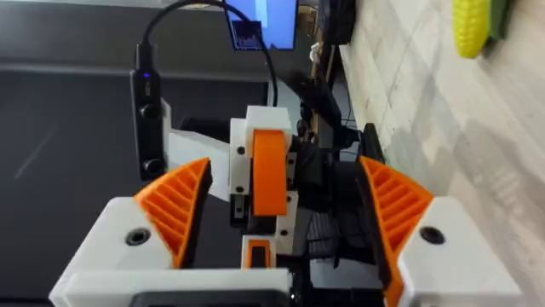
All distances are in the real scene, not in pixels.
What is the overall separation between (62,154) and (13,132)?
61.2cm

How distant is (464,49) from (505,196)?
0.108 m

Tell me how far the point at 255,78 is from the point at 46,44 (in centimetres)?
253.1

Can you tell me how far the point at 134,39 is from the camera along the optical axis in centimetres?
365.0

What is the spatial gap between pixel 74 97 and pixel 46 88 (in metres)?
0.365

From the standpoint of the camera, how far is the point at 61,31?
3.515 meters

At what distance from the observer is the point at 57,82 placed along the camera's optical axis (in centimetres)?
365.0

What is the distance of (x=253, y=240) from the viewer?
0.987 ft

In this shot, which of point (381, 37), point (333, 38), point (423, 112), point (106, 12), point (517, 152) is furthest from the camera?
point (106, 12)

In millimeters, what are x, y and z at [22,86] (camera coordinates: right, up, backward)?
(-2881, 712, -3539)

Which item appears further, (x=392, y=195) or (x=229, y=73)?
(x=229, y=73)

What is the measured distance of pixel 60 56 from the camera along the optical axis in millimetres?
3641

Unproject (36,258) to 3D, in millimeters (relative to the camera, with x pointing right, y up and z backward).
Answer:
(-1813, -832, -2354)

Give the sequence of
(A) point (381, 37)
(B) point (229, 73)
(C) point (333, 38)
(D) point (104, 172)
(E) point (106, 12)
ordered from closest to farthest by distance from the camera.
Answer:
(A) point (381, 37) < (C) point (333, 38) < (D) point (104, 172) < (E) point (106, 12) < (B) point (229, 73)

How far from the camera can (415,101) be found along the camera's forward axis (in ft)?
1.155

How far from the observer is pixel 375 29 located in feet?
1.703

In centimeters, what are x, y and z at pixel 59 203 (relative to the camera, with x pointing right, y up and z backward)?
(-186.5, -46.9, -267.9)

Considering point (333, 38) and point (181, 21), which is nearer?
point (333, 38)

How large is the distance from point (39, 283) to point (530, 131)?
294.2 centimetres

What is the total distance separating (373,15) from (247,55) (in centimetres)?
372.1

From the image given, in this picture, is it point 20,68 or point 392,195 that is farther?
point 20,68

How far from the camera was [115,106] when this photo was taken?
3.531 metres

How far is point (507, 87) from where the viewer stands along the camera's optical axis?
21.2cm
